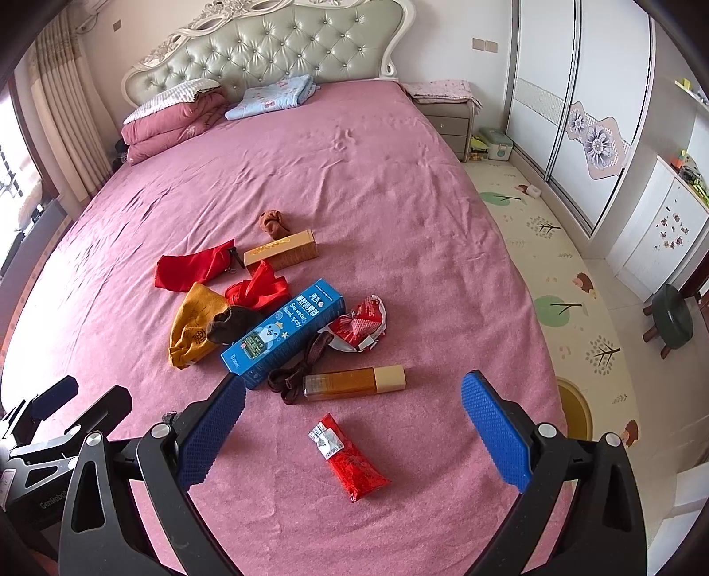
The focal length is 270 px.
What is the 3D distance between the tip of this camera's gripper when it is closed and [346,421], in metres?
0.205

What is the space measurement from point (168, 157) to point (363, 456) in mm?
1520

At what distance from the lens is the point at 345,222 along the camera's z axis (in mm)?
510

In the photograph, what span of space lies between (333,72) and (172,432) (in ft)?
6.292

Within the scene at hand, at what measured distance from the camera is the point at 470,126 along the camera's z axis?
4.533 ft

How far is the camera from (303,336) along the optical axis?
34.5cm

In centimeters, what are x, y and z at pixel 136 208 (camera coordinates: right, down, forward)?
(-79.6, -32.7, 72.6)

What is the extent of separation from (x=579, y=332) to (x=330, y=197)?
3.622 feet

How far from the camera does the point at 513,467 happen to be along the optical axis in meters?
0.062

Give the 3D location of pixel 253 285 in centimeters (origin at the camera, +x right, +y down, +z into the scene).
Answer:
(-14.5, -1.8, 37.8)

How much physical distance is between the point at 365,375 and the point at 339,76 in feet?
5.941

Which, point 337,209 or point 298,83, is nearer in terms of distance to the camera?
point 337,209

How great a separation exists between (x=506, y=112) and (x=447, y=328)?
6.934ft

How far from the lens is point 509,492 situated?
219 millimetres

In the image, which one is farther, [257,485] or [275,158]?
[275,158]

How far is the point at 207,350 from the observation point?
35.3cm

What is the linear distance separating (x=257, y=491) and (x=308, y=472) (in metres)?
0.072

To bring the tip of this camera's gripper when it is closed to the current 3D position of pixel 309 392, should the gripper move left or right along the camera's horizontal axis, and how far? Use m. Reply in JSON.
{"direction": "left", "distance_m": 0.052}

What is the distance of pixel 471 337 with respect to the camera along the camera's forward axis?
35.1 cm

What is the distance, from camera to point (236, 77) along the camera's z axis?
4.042ft

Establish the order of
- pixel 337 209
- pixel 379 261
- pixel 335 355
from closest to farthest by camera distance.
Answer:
pixel 335 355 → pixel 379 261 → pixel 337 209

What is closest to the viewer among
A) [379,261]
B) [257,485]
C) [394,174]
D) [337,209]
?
[257,485]

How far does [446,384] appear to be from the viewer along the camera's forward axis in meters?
0.318

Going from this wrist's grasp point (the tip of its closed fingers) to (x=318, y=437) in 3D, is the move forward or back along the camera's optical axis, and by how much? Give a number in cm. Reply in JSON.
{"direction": "forward", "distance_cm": 14.0}

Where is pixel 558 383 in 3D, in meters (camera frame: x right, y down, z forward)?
(0.518, 0.217, 0.515)

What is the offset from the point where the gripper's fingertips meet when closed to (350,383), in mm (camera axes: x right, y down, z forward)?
(-4, 64, 177)

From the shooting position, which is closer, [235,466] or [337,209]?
[235,466]
